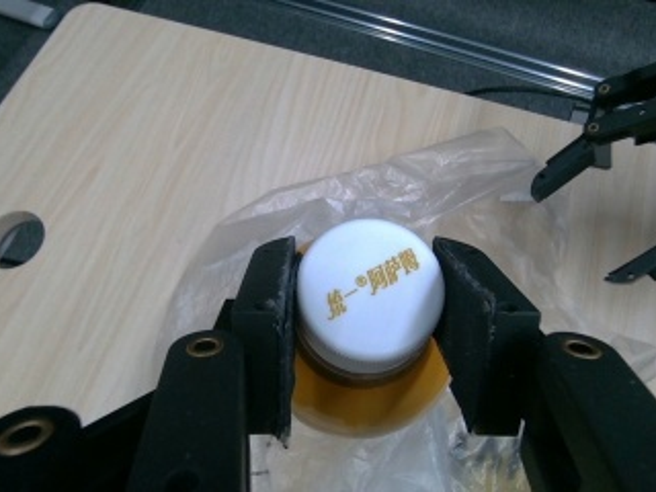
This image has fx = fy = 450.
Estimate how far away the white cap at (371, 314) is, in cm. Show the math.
Real size ~ 3.2 cm
Opposite edges: (371, 220), (371, 374)
Size in the image = 374 - 220 = 154 px
Depth = focal length * real size / size in the image = 450 * 3.2 / 154 = 9.4 cm
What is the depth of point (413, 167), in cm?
33.7
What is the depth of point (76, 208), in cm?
36.1
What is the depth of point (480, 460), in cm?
25.0
